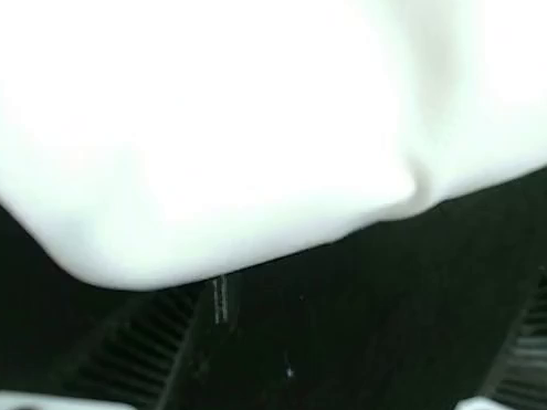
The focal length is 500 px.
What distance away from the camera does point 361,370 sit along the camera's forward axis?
0.17m

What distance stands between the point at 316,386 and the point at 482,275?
0.218 ft

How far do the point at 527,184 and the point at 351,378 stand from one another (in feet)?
0.28

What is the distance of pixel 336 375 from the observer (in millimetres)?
172

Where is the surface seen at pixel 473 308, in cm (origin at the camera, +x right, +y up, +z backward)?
(6.6, -3.4, -17.2)

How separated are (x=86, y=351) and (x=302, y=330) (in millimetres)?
89

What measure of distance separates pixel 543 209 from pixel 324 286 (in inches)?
2.97

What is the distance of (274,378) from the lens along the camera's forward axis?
172 millimetres

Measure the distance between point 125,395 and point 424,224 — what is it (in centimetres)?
10.8

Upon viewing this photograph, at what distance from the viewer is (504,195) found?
0.548ft

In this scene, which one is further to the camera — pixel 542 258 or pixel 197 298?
pixel 542 258

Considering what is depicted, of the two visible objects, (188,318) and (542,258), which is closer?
(188,318)

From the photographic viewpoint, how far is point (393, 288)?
6.48 inches

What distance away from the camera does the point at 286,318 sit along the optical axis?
16.6 cm

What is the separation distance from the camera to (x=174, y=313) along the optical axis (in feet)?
0.35

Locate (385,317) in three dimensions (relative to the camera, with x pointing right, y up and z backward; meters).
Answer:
(0.036, -0.036, -0.167)

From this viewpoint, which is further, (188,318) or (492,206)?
(492,206)

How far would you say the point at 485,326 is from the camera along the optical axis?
17.3 cm

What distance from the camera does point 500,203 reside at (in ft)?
0.55

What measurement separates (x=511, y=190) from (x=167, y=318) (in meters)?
0.12

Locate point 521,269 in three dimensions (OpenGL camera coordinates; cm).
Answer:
(8.2, -2.1, -17.4)
